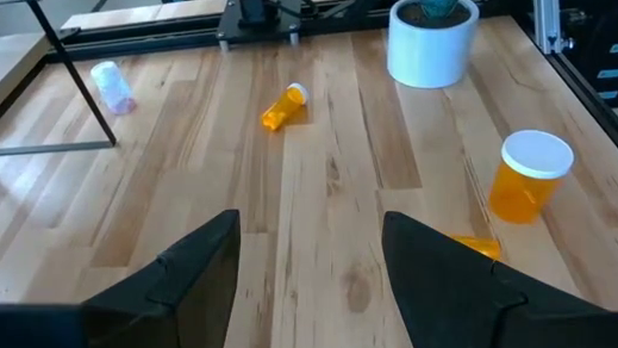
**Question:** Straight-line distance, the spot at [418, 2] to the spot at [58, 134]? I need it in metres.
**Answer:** 0.48m

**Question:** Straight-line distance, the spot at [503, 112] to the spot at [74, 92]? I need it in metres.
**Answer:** 0.57m

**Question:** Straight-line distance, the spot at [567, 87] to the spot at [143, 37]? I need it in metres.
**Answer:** 0.59m

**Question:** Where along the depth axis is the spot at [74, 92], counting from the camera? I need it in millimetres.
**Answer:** 547mm

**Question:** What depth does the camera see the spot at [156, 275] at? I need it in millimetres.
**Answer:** 65mm

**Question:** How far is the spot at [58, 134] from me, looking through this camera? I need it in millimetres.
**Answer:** 481mm

